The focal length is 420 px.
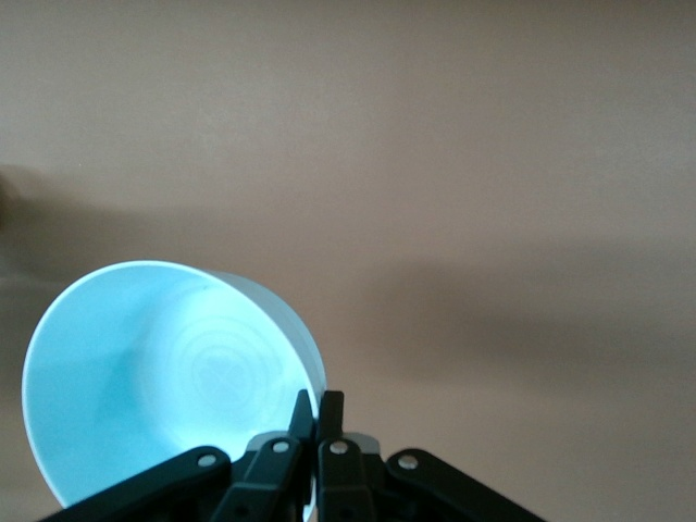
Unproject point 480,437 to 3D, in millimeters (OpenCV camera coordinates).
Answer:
(143, 194, 463)

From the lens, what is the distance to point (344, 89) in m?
0.41

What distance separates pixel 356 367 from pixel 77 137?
0.41 m

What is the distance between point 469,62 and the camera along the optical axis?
390 millimetres

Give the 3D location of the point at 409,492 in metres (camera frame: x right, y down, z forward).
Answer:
(0.014, 0.056, 0.102)

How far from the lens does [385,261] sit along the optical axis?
0.44 meters

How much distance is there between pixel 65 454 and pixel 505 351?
15.25 inches

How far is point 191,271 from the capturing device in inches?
5.73

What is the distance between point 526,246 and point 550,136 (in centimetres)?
10.5

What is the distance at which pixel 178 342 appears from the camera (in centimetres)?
19.5

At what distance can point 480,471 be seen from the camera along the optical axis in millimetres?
471

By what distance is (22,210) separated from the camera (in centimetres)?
50.5

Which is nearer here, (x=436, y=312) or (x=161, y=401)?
(x=161, y=401)

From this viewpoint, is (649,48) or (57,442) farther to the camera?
(649,48)

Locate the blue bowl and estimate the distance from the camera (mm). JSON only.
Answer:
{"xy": [152, 381], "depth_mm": 197}

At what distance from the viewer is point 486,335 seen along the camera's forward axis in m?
0.44

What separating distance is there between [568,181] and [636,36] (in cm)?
13.1
